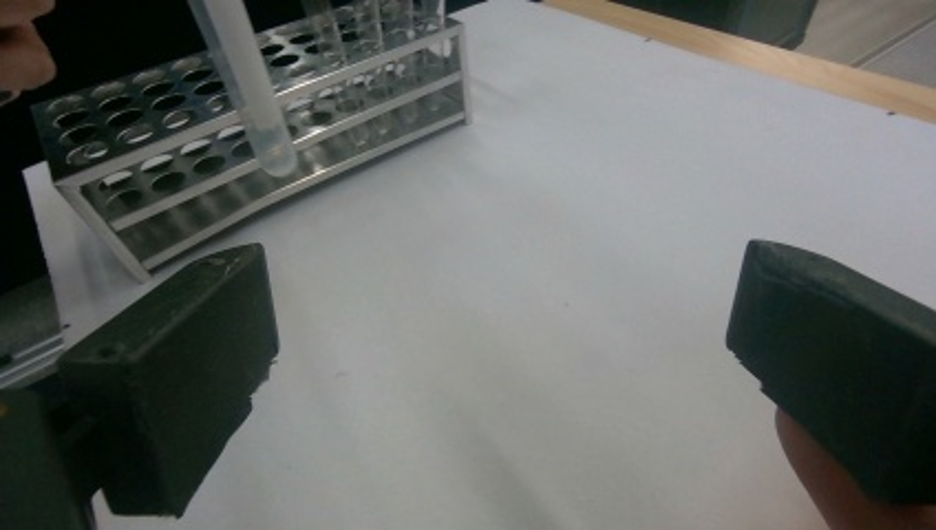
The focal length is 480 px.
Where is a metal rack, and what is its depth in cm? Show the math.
Position in the image: (160, 179)
Opposite edges: (66, 200), (464, 72)
Apparent size = √((464 - 66)² + (200 - 72)²) = 418 px
Real size ≈ 24.0 cm
Distance = focal length · real size / apparent size = 480 · 24.0 / 418 = 27.6 cm
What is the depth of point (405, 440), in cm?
19.8
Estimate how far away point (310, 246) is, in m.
0.284
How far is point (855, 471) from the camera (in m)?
0.067
